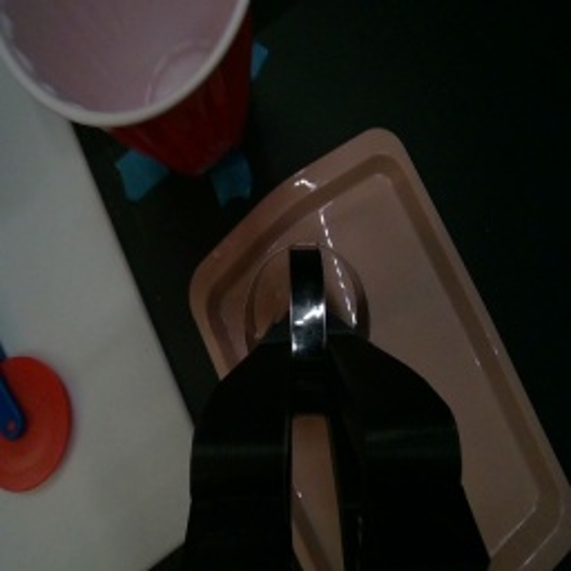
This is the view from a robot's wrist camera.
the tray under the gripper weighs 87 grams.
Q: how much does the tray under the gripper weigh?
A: the tray weighs 87 grams.
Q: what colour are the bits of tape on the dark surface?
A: blue
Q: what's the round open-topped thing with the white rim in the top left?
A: a red cup
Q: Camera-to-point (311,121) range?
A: About 226 millimeters
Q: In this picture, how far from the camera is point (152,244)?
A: About 218 millimeters
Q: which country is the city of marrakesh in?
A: marrakesh is in morocco.
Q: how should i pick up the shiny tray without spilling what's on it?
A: hold it level by the rim
